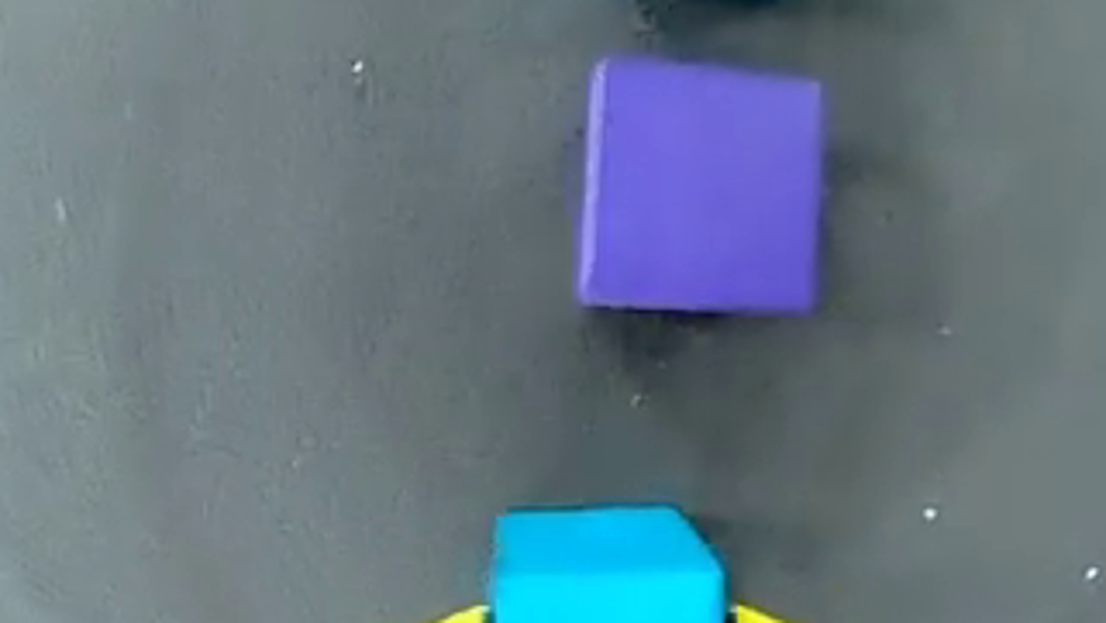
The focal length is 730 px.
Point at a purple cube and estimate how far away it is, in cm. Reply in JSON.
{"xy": [701, 163], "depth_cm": 8.4}
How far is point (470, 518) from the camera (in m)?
0.12
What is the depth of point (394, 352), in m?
0.11
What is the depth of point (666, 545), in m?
0.10
